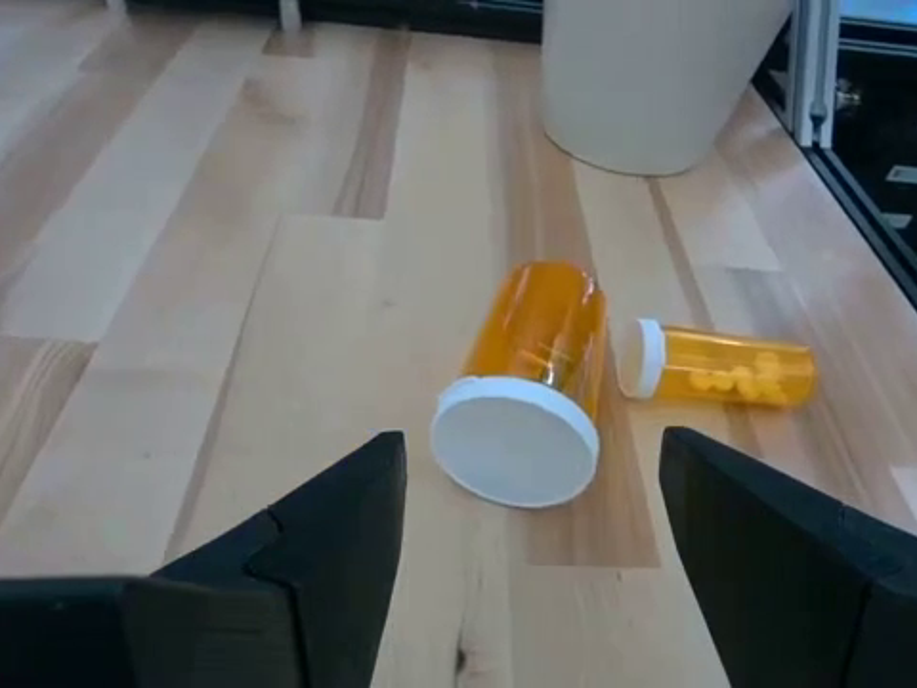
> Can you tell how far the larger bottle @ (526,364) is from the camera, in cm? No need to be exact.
About 17 cm
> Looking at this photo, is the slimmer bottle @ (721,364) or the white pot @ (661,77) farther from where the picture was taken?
The white pot
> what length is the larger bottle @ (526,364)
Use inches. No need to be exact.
About 3 in
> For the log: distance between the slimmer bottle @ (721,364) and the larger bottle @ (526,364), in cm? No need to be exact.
About 8 cm
